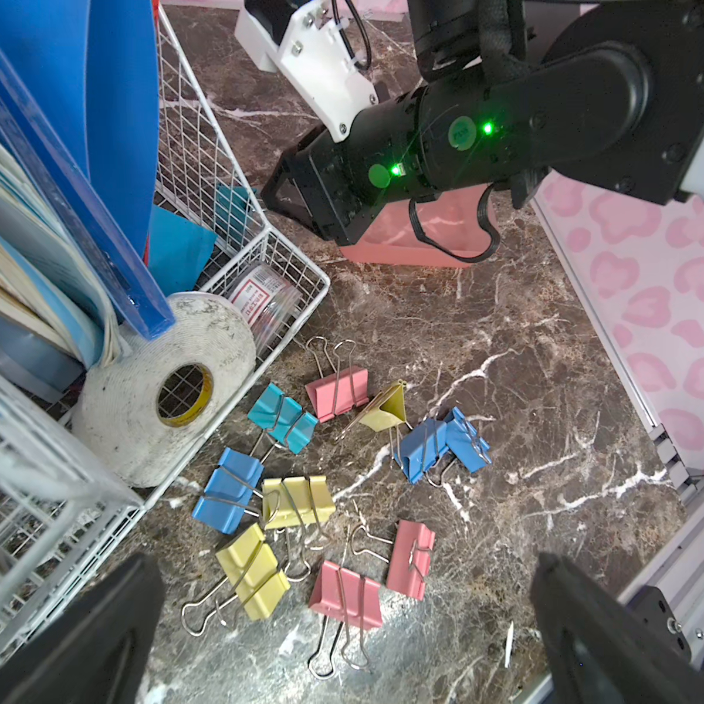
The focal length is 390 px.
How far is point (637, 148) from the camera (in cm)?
14.4
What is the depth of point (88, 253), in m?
0.168
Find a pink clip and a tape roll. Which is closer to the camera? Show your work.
Pink clip: at (334, 578), depth: about 29.9 cm
Tape roll: at (138, 441), depth: about 22.9 cm
Depths: 22.9 < 29.9
Answer: tape roll
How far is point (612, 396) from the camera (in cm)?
47.9
